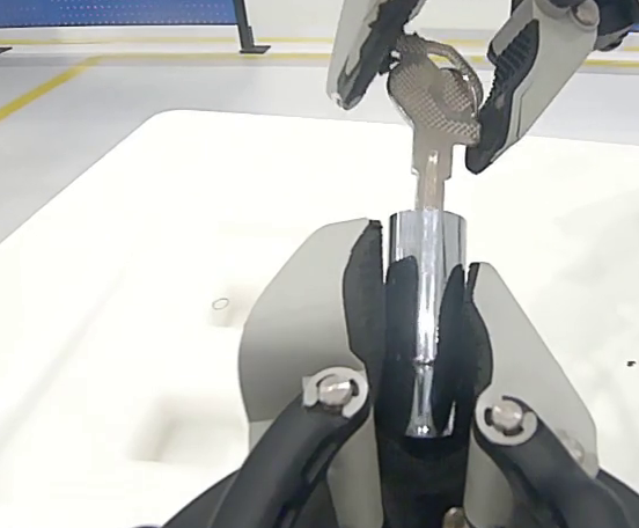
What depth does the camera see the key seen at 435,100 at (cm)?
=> 13.6 centimetres
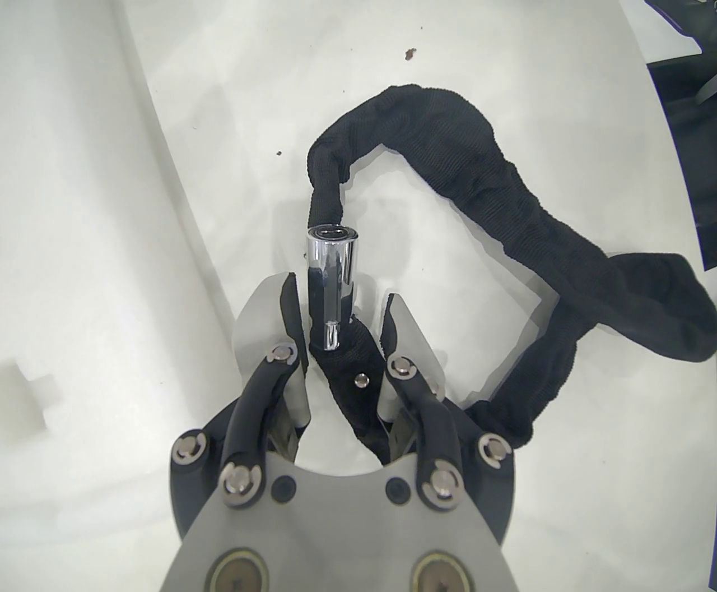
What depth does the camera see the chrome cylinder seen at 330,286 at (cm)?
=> 9.9 centimetres
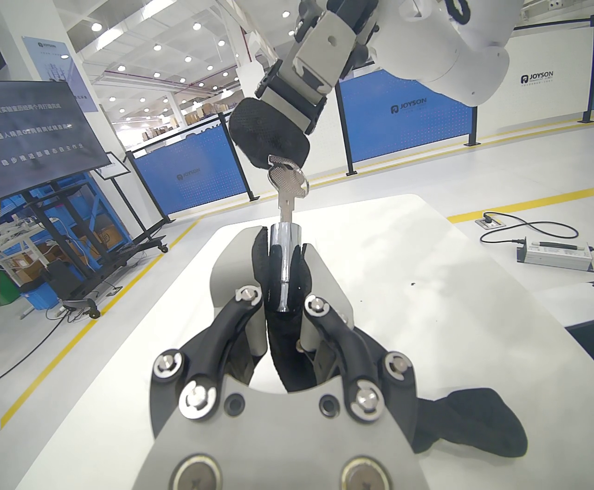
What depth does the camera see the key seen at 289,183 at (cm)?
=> 14.4 centimetres
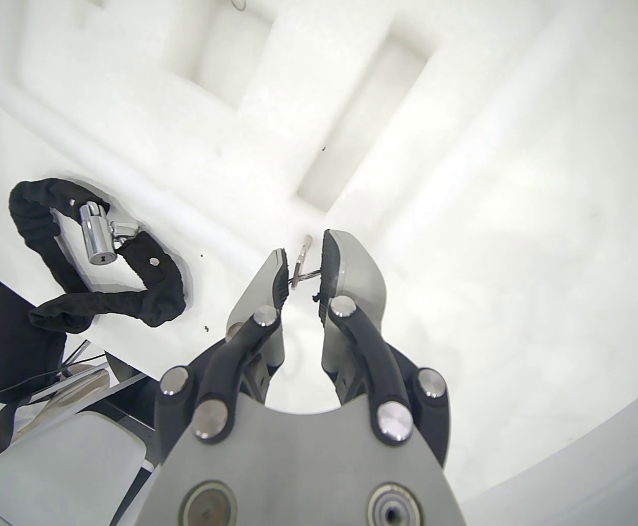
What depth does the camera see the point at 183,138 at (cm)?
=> 13.4 centimetres
